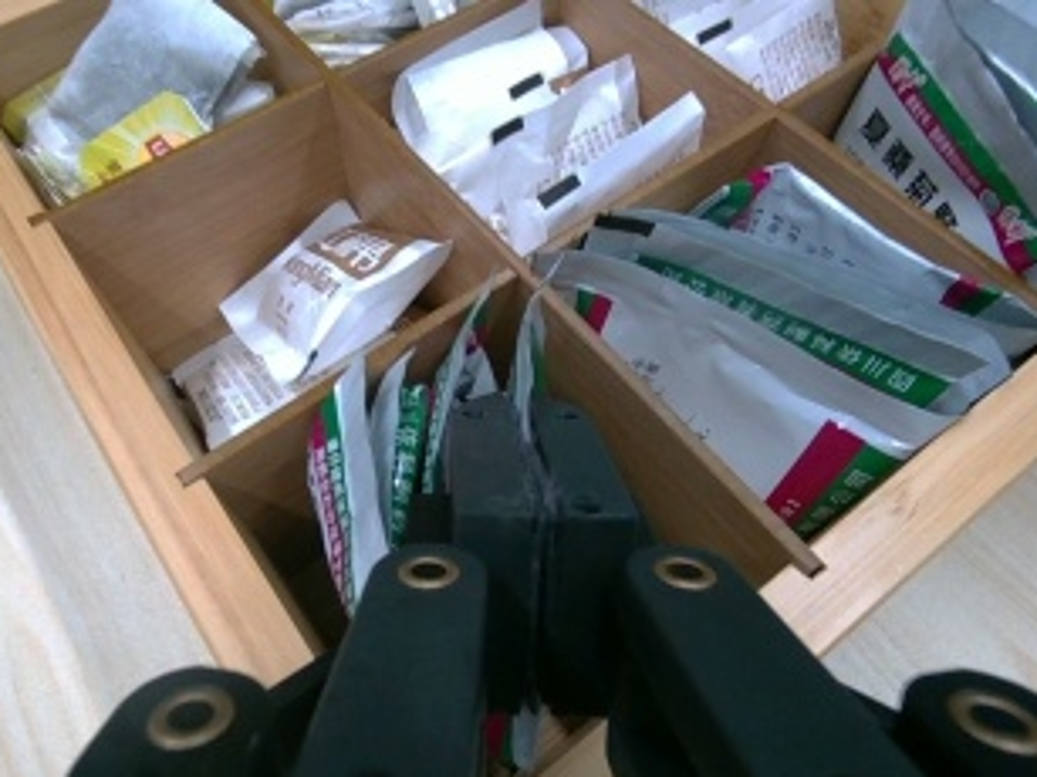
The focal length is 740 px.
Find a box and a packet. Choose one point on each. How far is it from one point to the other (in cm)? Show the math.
Box: at (130, 261), depth ≈ 16.9 cm
Packet: at (332, 292), depth ≈ 15.8 cm
Offset in the image plane ≈ 4.9 cm
Depth offset = 16.9 - 15.8 = 1.1 cm
Distance = √(offset in the image plane² + depth offset²) = √(4.9² + 1.1²) = 5.0 cm
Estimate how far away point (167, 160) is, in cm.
15.6
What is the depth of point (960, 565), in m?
0.183
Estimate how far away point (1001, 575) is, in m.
0.181
